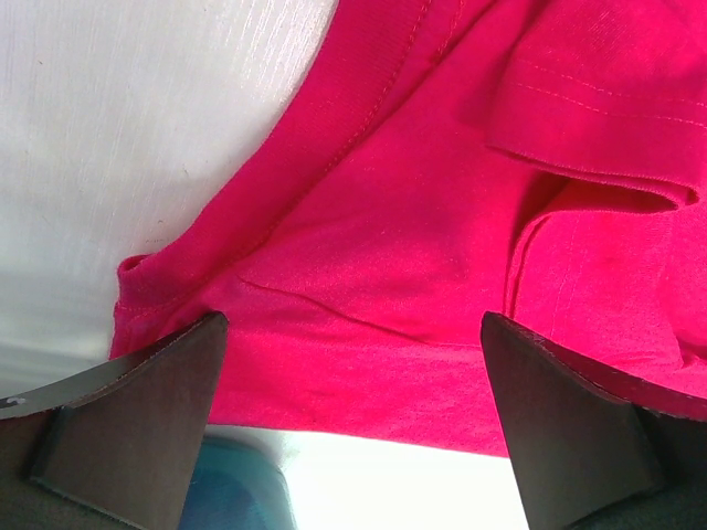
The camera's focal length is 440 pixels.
distance camera to the red cloth @ x=442, y=221 ... 5.9 inches
lens-to-spot at x=240, y=466 distance ... 7.4 inches
the spot at x=428, y=431 depth ... 8.8 inches
